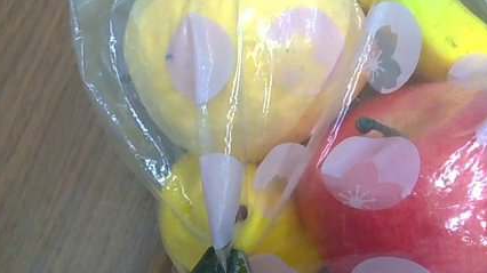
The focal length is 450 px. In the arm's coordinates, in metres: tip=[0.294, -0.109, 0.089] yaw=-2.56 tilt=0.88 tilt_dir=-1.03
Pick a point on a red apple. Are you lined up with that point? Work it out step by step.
Red apple: at (431, 182)
Spot straight below the gripper: (225, 238)
Gap right in the picture ~ 0.057 m
Gap up in the picture ~ 0.025 m
Picture right, in the arm's axes = (cos(yaw), sin(yaw)) = (cos(-2.56), sin(-2.56)) = (-0.836, -0.549)
Picture up, in the arm's axes = (-sin(yaw), cos(yaw)) = (0.549, -0.836)
Move = gap right * picture right + gap up * picture up = 0.057 * (-0.836, -0.549) + 0.025 * (0.549, -0.836) = (-0.034, -0.052) m
New position = tip + move = (0.294, -0.109) + (-0.034, -0.052) = (0.260, -0.161) m
Length of the move = sqrt((-0.034)**2 + (-0.052)**2) = 0.062 m
Lined up (within 0.02 m)? 0.062 >= 0.02, so no
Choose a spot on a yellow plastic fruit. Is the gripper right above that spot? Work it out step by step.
Yellow plastic fruit: at (248, 33)
Spot straight below the gripper: (225, 238)
Gap right in the picture ~ 0.005 m
Gap up in the picture ~ 0.070 m
Picture right, in the arm's axes = (cos(yaw), sin(yaw)) = (cos(-2.56), sin(-2.56)) = (-0.836, -0.549)
Picture up, in the arm's axes = (-sin(yaw), cos(yaw)) = (0.549, -0.836)
Move = gap right * picture right + gap up * picture up = 0.005 * (-0.836, -0.549) + 0.070 * (0.549, -0.836) = (0.034, -0.061) m
New position = tip + move = (0.294, -0.109) + (0.034, -0.061) = (0.328, -0.170) m
Length of the move = sqrt(0.034**2 + (-0.061)**2) = 0.070 m
Lined up (within 0.02 m)? 0.070 >= 0.02, so no
